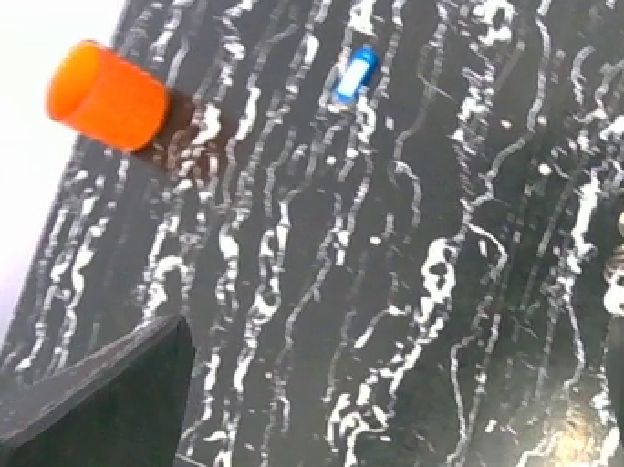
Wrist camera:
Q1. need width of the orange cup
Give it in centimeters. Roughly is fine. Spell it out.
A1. Eleven centimetres.

